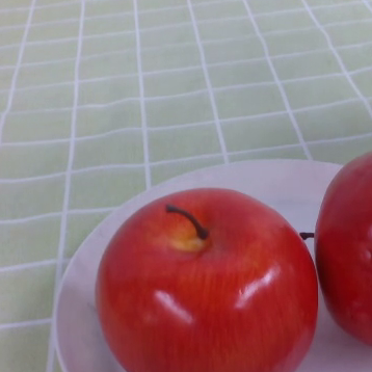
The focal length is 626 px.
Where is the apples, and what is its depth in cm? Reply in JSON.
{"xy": [207, 296], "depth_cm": 19.9}
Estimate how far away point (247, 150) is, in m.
0.38
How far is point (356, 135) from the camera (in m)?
0.38
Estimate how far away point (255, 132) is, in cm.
39.7
